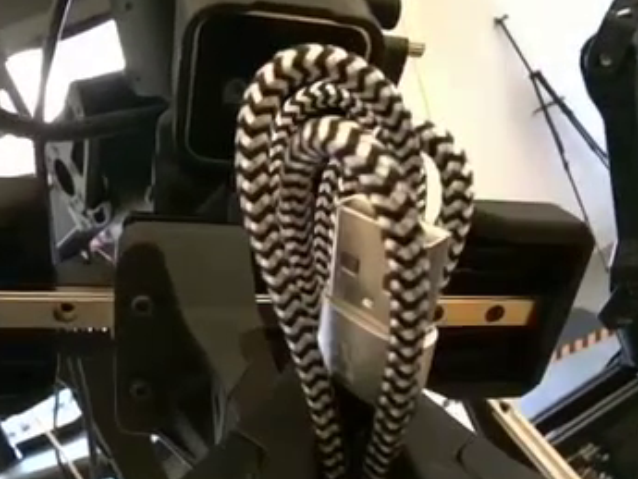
Operator: Where along the depth axis is the pale plug near (372, 283), counting from the camera, in cm? Digits only.
Robot: 7.3
Operator: If I'm looking through this camera, how far away is the point at (213, 455), in cm? Digits only.
Robot: 6.6
Operator: Estimate how far from the lens the point at (226, 363) is. Measure in cm. Digits only.
Robot: 13.2
